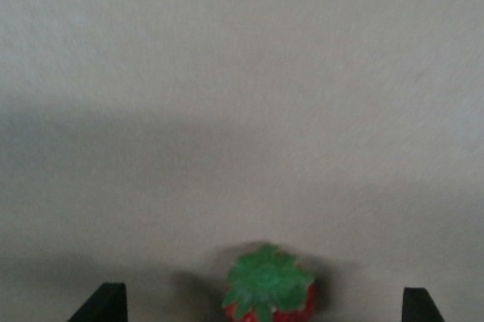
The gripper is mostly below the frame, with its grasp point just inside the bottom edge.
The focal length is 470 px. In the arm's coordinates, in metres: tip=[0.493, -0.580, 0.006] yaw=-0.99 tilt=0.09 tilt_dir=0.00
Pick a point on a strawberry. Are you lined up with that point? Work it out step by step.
Strawberry: at (268, 303)
Where the gripper would land: (265, 313)
Error right in the image ≈ 0.002 m
Error up in the image ≈ 0.006 m
Image right, in the arm's axes = (cos(yaw), sin(yaw)) = (cos(-0.99), sin(-0.99)) = (0.549, -0.836)
Image up, in the arm's axes = (-sin(yaw), cos(yaw)) = (0.836, 0.549)
Move = error right · image right + error up · image up = 0.002 · (0.549, -0.836) + 0.006 · (0.836, 0.549) = (0.006, 0.002) m
New position = tip + move = (0.493, -0.580) + (0.006, 0.002) = (0.499, -0.578) m
Distance to move = √(0.006² + 0.002²) = 0.006 m
Lined up (within 0.02 m)? 0.006 < 0.02, so yes
